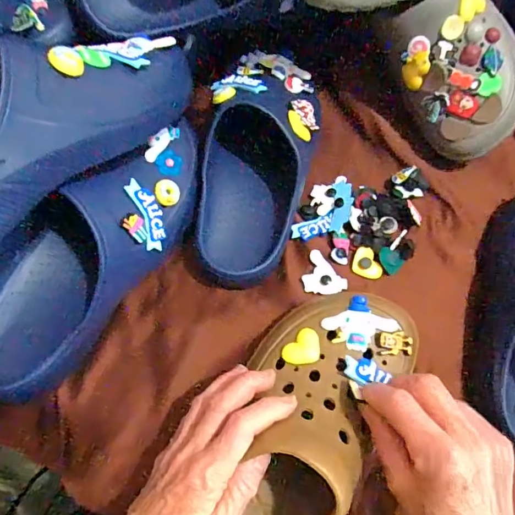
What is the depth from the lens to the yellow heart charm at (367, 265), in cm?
43.3
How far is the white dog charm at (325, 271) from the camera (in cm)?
42.4
